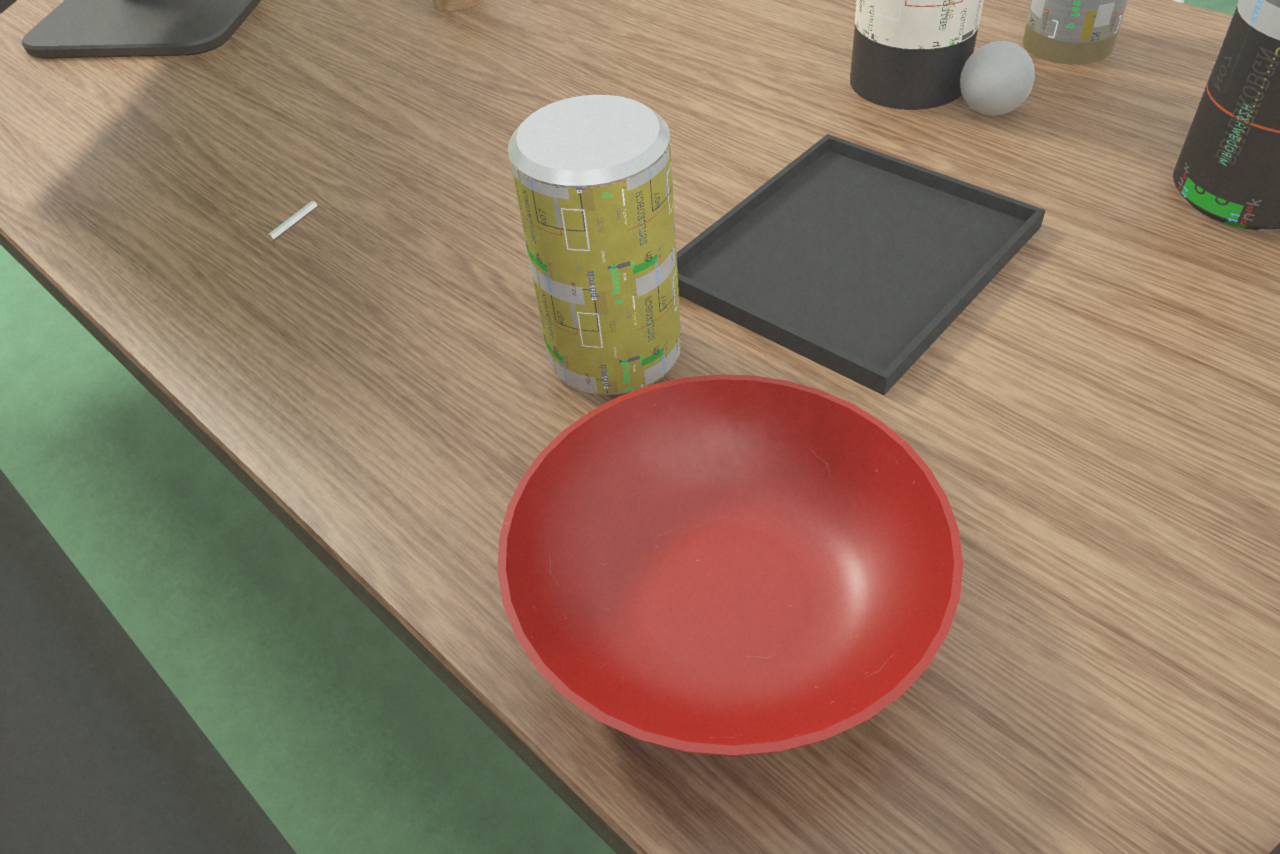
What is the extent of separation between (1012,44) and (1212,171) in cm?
14.3

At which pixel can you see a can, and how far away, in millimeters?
(600,239), 388 millimeters

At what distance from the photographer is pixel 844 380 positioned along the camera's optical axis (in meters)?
0.454

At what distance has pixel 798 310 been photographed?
1.592 feet

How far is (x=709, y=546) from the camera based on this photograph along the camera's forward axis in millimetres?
390

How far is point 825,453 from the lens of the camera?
393 millimetres

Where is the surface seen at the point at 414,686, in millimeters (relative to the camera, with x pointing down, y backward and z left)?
(297, -1103, 258)

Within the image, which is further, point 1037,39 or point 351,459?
point 1037,39

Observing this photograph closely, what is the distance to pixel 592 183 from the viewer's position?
0.369 metres

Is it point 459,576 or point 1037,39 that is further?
point 1037,39

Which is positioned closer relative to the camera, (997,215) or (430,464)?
(430,464)

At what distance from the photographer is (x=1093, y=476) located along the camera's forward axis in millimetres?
405

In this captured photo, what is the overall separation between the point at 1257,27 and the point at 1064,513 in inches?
10.07

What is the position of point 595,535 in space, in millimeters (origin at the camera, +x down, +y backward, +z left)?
(44, -387, 18)

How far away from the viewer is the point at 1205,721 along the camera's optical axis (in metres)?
0.330

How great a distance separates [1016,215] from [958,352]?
0.113 meters

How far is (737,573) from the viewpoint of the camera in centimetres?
38.0

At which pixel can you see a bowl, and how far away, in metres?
(730, 564), 0.383 metres

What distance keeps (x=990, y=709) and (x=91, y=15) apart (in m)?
0.841
